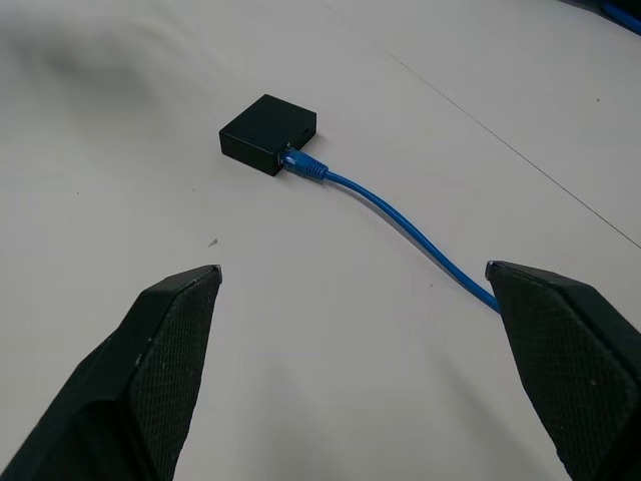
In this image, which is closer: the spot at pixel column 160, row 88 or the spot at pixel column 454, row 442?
The spot at pixel column 454, row 442.
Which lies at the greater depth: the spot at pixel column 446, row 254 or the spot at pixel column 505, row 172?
The spot at pixel column 505, row 172.
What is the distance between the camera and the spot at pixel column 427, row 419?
About 14.6 cm.
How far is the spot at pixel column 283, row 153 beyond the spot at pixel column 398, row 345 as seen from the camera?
About 6.7 cm.
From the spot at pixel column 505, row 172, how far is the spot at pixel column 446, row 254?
About 9.4 cm.
